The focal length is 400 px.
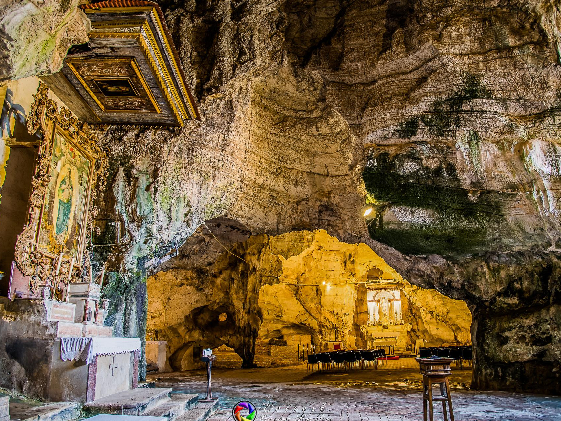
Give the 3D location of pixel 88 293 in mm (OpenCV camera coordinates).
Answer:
(-3130, 1356, 6446)

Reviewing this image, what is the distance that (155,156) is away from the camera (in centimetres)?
915

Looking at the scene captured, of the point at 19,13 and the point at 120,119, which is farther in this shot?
the point at 120,119

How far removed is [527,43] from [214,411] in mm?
8904

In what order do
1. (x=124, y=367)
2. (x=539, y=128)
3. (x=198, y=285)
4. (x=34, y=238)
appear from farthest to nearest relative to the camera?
(x=198, y=285)
(x=539, y=128)
(x=124, y=367)
(x=34, y=238)

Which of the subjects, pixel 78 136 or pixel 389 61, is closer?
pixel 78 136

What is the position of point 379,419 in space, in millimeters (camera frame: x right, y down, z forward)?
(1538, 3246, 6158)

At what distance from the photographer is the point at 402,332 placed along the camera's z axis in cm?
2260

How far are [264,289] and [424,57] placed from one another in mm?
12595

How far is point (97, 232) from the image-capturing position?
770 centimetres

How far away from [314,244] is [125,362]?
44.6 feet

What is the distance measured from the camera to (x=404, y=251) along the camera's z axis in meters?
10.9

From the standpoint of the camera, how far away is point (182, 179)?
9716 mm

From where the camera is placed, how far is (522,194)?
8584mm

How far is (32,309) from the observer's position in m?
5.23

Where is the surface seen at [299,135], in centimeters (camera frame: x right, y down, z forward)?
(53, -212, 1118)

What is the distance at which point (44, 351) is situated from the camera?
16.8 feet

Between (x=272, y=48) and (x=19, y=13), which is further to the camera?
(x=272, y=48)

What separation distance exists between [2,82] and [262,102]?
6.96 metres

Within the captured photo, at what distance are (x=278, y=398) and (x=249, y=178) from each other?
5612 mm

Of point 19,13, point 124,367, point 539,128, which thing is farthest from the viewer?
point 539,128

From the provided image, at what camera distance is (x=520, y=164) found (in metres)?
8.27

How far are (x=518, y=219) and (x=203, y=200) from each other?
760 cm
